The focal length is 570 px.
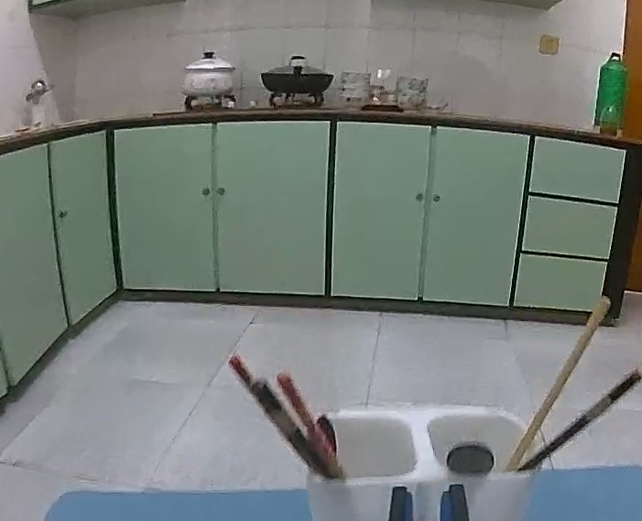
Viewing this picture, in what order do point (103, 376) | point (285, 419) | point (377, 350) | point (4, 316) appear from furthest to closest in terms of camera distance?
1. point (377, 350)
2. point (103, 376)
3. point (4, 316)
4. point (285, 419)

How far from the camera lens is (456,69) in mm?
2376

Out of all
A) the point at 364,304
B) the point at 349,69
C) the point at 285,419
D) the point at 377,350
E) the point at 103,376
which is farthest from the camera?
the point at 349,69

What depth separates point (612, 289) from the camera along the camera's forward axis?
6.633ft

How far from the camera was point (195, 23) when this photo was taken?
249.7cm

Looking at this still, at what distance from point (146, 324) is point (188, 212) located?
0.468 m

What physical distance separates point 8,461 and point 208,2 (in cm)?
211.5

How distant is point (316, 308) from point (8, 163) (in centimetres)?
130.2

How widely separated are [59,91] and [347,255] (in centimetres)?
170.6

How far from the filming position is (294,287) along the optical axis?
225.0 centimetres

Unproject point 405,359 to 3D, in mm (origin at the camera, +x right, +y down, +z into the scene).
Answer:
(276, 325, 1814)

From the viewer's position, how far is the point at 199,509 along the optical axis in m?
0.446

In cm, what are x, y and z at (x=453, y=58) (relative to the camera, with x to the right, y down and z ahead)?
(55.5, -92.5, 236.5)

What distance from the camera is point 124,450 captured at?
1345mm

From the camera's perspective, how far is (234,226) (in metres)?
2.213

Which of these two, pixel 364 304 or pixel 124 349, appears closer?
pixel 124 349

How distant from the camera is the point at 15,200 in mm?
1582

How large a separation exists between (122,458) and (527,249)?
1590mm

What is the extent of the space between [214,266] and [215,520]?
6.189ft

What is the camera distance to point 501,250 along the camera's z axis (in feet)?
6.767

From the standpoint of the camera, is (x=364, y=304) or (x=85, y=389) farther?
(x=364, y=304)

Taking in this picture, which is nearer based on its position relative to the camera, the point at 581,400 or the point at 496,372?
the point at 581,400

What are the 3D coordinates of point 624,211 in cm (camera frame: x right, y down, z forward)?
(114.2, -22.2, 192.9)
